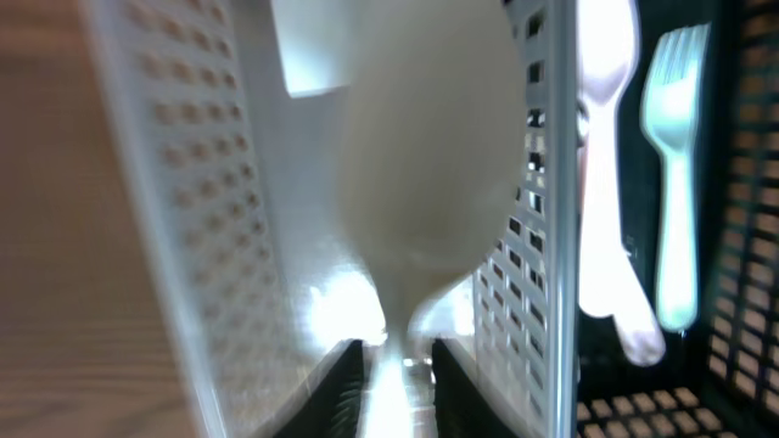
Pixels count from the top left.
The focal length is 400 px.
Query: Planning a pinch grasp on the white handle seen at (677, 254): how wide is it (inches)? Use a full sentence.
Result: The width of the white handle seen at (677, 254) is 0.7 inches.
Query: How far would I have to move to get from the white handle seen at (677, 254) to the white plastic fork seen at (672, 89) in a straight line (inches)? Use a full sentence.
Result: The straight-line distance between the white handle seen at (677, 254) and the white plastic fork seen at (672, 89) is 3.4 inches.
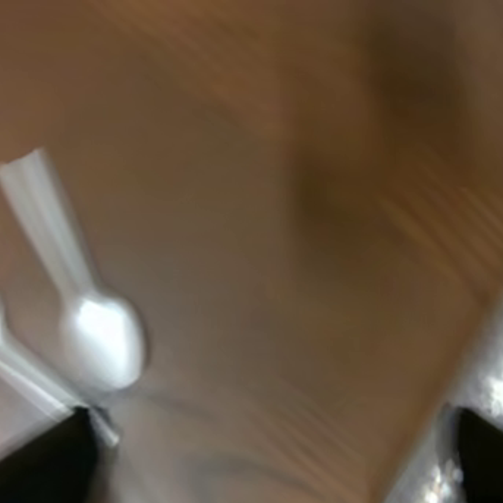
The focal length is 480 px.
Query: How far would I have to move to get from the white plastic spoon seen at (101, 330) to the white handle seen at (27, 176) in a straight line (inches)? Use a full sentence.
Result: The straight-line distance between the white plastic spoon seen at (101, 330) and the white handle seen at (27, 176) is 4.6 inches.
